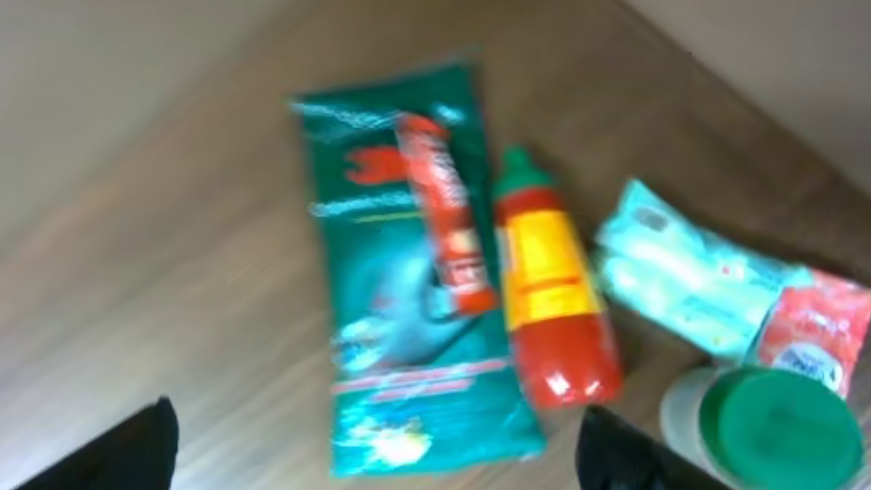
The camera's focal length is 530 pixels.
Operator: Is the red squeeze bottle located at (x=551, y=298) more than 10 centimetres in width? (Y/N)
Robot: N.
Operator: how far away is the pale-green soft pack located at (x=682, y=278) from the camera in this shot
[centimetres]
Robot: I'd say 34.5 centimetres.
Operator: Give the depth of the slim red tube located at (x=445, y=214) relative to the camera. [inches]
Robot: Its depth is about 15.4 inches.
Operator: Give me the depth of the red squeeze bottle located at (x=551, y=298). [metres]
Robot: Its depth is about 0.328 metres.
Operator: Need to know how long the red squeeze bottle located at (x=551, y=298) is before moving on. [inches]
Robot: I'd put the red squeeze bottle located at (x=551, y=298) at 7.1 inches.
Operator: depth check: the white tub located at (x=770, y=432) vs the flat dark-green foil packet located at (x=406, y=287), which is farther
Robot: That's the flat dark-green foil packet.
